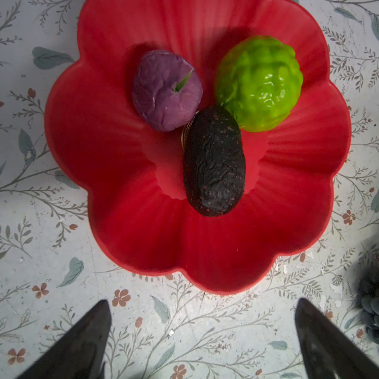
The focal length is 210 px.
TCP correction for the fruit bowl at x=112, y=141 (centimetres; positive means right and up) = -7.5, +4.0
